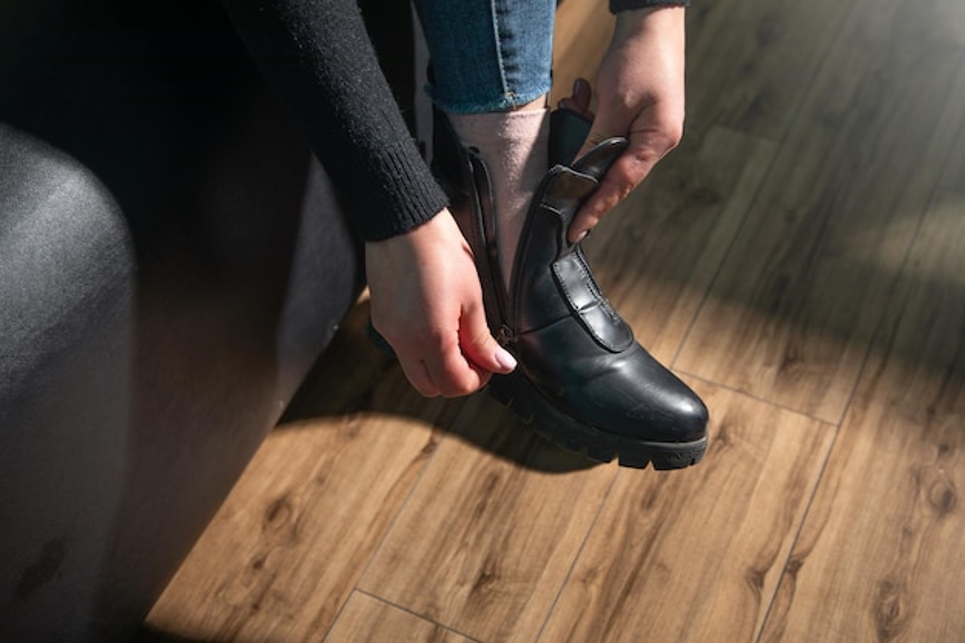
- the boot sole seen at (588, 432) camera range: 1.26 m
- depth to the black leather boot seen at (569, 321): 1.23 m
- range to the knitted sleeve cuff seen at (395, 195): 1.10 m
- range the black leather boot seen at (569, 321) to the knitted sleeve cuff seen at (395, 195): 0.20 m
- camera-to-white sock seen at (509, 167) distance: 1.20 m
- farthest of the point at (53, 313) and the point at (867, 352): the point at (867, 352)
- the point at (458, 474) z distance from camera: 1.30 m
